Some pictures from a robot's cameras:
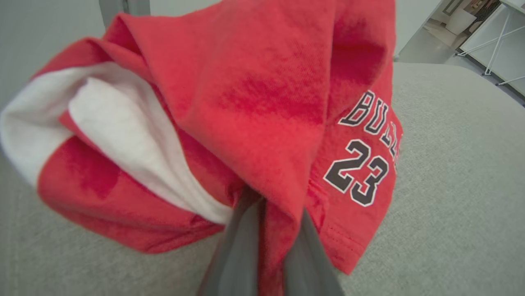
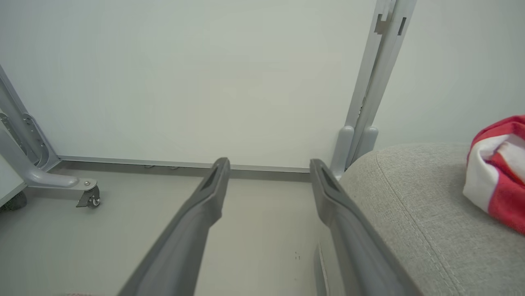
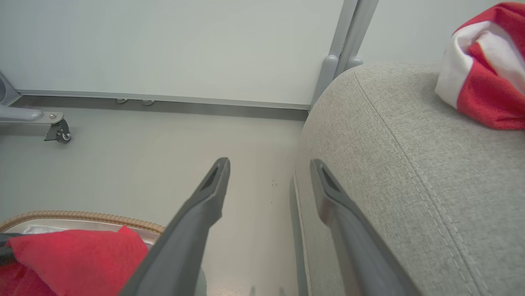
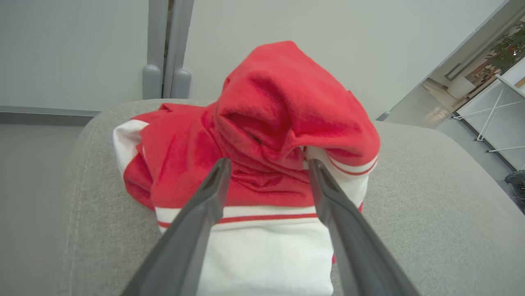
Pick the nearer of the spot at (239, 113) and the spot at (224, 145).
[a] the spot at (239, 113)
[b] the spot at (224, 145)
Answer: [a]
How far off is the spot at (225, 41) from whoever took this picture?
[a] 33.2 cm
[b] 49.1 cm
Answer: [b]
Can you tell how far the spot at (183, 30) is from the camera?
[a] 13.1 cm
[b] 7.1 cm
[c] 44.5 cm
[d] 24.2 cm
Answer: [c]
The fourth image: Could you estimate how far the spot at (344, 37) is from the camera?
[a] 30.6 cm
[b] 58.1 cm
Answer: [b]
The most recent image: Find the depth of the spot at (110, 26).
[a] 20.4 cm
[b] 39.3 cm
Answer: [b]
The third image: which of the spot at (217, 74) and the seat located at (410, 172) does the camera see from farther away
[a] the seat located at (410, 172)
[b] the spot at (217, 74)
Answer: [b]
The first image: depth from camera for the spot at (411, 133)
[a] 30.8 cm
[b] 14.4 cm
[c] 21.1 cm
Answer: [c]
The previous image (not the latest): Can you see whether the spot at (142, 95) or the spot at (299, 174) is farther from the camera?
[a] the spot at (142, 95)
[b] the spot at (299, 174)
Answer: [a]
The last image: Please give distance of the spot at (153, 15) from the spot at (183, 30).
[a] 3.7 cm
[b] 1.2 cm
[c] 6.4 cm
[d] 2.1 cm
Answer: [c]
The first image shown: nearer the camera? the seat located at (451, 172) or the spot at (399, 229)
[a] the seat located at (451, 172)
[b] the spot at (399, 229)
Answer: [b]
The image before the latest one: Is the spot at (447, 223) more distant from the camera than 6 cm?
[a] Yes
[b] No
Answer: [a]
